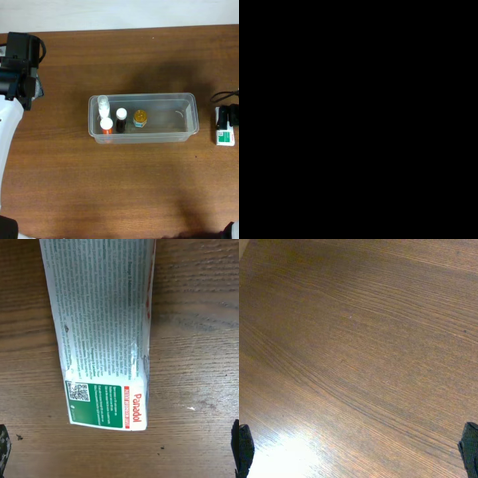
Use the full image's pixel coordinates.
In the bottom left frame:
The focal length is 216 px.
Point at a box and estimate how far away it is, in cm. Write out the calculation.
Location: (100, 338)
Endpoints: (56, 334), (149, 334)
Size in pixels = 149 - 56 = 93 px
Physical size: about 4.9 cm
Depth = focal length * physical size / size in pixels = 216 * 4.9 / 93 = 11.4 cm
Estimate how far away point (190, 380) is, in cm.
14.9
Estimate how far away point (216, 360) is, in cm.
14.1
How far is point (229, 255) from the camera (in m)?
0.11
